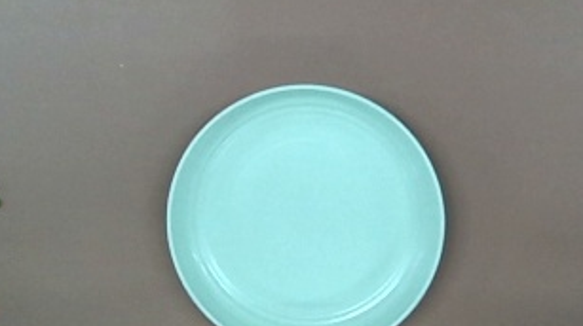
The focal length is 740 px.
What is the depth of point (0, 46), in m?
0.546
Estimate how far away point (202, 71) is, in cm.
54.1
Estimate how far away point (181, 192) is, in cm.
53.1
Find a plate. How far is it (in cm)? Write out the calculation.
Pixel: (306, 199)
Edge pixels: (168, 221), (443, 221)
Size in pixels = 443 − 168 = 275 px
True size ≈ 19.8 cm
Distance from the camera = focal length × true size ÷ size in pixels = 740 × 19.8 ÷ 275 = 53.3 cm
